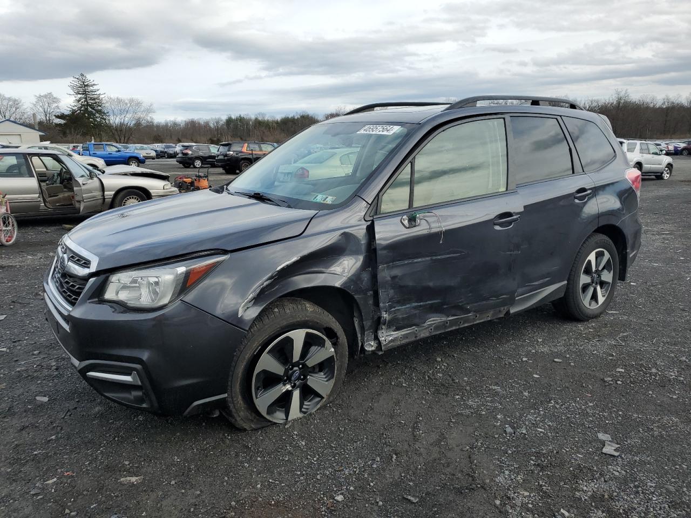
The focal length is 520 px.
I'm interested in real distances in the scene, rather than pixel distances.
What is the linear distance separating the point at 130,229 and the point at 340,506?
1907 mm

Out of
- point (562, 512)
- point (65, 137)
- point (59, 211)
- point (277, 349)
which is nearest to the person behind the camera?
point (562, 512)

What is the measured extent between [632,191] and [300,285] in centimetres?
345

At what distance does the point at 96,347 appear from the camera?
8.39 feet

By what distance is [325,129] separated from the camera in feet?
13.8

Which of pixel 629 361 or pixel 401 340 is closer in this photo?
pixel 401 340

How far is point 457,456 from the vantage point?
2.77 meters

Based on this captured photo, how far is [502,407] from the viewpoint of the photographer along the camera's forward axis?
3.26m

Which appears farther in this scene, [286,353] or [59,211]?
[59,211]

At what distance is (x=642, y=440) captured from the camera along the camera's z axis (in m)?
2.91

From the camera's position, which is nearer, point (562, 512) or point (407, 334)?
point (562, 512)

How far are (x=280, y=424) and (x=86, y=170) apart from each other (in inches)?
365

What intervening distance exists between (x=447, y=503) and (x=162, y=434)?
1634mm

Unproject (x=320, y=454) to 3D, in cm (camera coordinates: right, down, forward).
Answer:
(-13, 105, 279)

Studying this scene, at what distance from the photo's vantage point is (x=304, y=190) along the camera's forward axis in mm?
3461

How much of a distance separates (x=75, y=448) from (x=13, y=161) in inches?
352

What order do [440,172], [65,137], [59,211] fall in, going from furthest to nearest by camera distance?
[65,137] → [59,211] → [440,172]

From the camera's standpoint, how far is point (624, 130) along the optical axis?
78250mm

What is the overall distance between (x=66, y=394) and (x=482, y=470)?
2.66m

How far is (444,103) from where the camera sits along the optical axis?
164 inches

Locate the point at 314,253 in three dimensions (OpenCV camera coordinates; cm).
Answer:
(-17, -3, 290)

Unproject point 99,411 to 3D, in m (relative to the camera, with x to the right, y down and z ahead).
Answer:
(-1.52, 0.94, 3.21)

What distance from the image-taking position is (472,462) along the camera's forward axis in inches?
107
